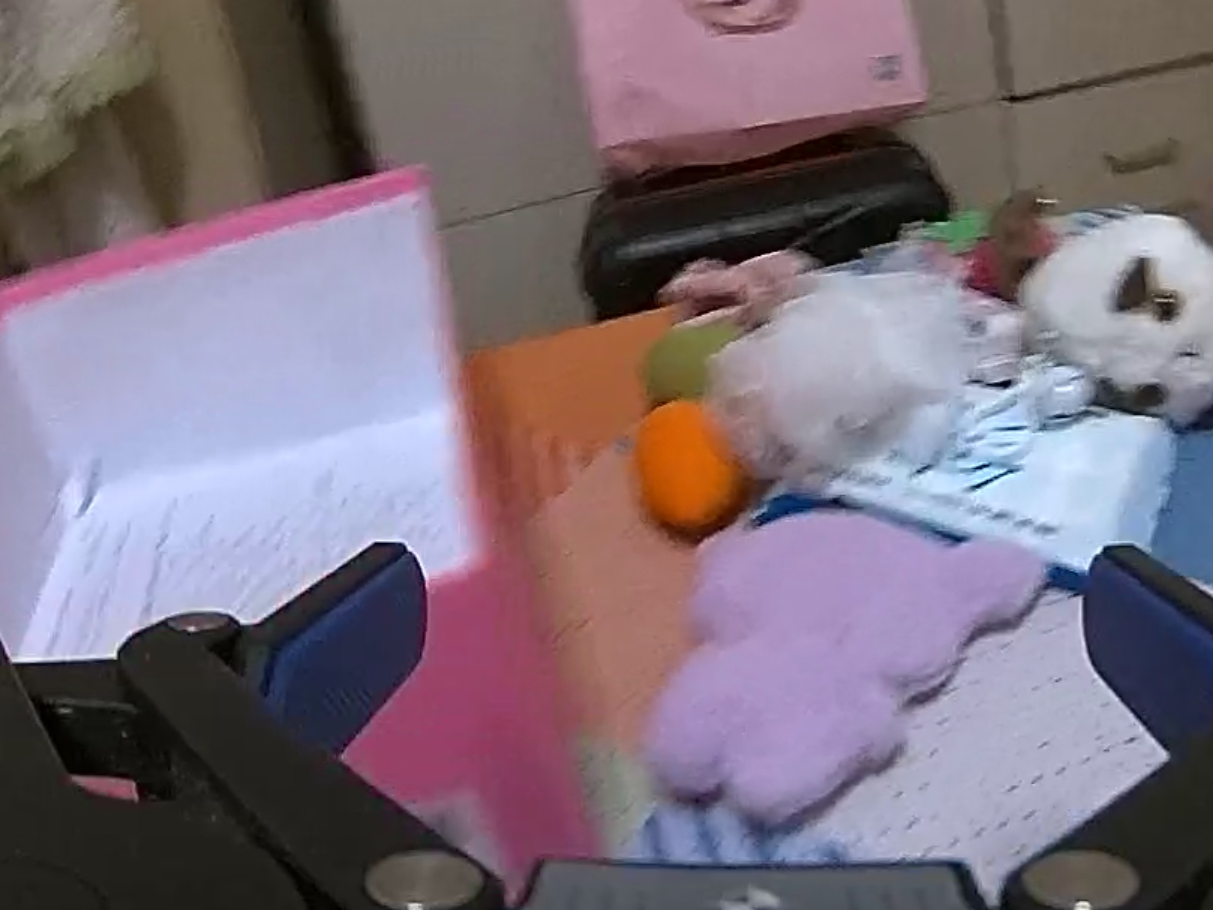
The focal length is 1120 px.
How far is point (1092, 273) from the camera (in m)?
0.365
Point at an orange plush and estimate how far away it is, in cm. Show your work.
Pixel: (694, 490)
Edge pixels: (641, 499), (725, 444)
Size in the image = √((725 - 641)² + (499 - 444)²) = 100 px
True size ≈ 3.4 cm
Distance from the camera = focal length × true size / size in the image = 1120 × 3.4 / 100 = 38.1 cm
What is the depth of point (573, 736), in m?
0.294
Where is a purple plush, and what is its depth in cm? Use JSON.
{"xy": [826, 618], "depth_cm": 29.7}
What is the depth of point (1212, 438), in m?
0.367
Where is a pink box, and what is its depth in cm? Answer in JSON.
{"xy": [177, 422], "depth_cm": 44.4}
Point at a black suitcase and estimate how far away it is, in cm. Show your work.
Pixel: (835, 198)
Edge pixels: (580, 259), (936, 172)
Size in the image = √((936 - 580)² + (259 - 172)²) = 366 px
True size ≈ 34.7 cm
Distance from the camera = focal length × true size / size in the image = 1120 × 34.7 / 366 = 106.2 cm
